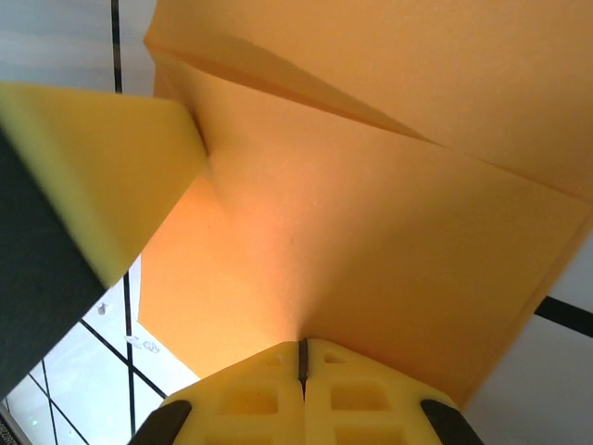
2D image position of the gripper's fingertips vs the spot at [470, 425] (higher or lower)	Higher.
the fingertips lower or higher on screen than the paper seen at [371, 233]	Lower.
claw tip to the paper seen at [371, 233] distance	0.039 metres.
